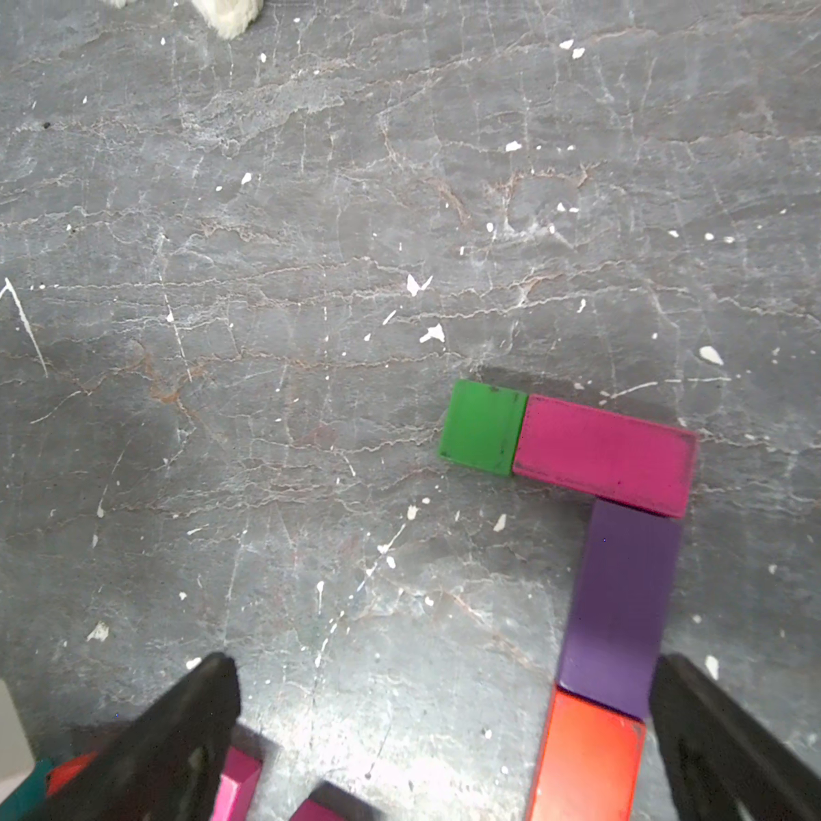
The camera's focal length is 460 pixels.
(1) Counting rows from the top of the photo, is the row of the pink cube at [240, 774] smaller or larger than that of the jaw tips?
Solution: The row number is larger for the pink cube at [240, 774].
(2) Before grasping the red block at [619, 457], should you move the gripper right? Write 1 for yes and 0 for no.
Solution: 1
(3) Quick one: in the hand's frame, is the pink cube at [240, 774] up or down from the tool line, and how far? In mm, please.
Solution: The TCP, moving up or down in the end effector's frame to center on the pink cube at [240, 774], needs to go 105 mm down.
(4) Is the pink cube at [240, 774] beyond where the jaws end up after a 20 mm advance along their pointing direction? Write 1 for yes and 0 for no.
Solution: 1
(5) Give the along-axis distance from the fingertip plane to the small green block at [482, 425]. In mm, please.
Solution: The small green block at [482, 425] is 92 mm ahead.
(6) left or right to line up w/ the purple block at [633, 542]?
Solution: Right, that's it.
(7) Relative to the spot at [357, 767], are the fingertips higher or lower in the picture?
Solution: In the picture, the fingertips appear higher than the spot at [357, 767].
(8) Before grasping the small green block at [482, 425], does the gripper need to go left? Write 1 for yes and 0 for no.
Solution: 0
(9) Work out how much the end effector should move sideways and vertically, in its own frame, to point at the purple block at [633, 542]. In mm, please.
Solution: The sideways and vertical offset from the gripper's axis to the purple block at [633, 542] is 61 mm to the right and 20 mm down.
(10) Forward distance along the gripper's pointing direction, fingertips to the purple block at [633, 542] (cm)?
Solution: That'd be 6.0 cm.
